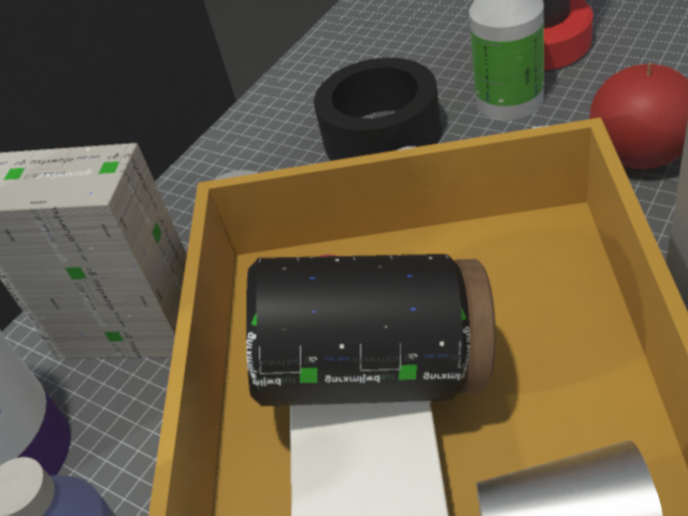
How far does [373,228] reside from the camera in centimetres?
63.3

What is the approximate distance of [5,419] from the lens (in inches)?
19.05

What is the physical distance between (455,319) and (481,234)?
0.613ft

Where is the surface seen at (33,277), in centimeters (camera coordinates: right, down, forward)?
(-20.9, 1.3, 54.0)

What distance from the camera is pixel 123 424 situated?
0.55 meters

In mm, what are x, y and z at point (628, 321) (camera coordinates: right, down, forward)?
(190, 43, 536)

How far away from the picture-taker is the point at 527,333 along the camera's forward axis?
543mm

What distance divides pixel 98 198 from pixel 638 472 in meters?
0.34

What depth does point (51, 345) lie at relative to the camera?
1.955 ft

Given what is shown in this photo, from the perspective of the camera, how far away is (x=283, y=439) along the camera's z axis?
0.52 meters

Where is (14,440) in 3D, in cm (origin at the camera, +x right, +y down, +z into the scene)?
(-20.3, 11.3, 49.4)

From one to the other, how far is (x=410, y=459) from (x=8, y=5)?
749 millimetres

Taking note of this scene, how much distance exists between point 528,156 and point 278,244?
20.5 cm

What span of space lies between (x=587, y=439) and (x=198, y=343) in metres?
0.25

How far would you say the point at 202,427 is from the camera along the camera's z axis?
498 millimetres

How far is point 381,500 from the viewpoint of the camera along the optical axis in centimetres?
44.1

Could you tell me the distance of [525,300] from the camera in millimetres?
564

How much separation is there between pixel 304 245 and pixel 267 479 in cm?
20.7
